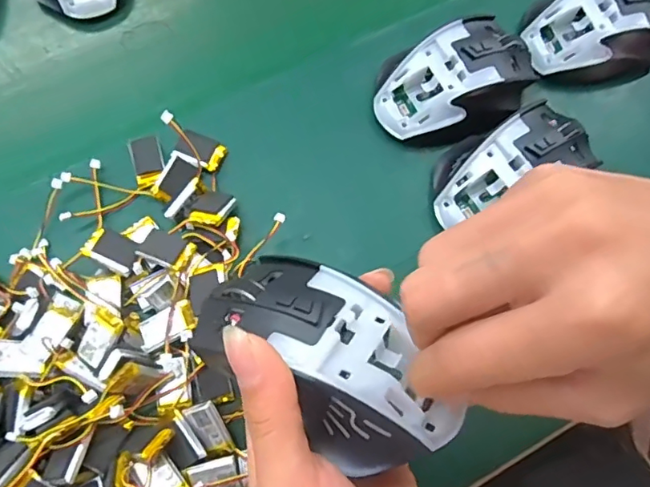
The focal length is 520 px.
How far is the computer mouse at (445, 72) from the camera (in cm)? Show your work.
Edges: (385, 132), (522, 40)
Physical span ~ 11.4 cm
Span in the image = sqrt((522 - 385)**2 + (132 - 40)**2) = 165 px
Distance from the camera = focal length * physical span / span in the image = 520 * 11.4 / 165 = 35.9 cm
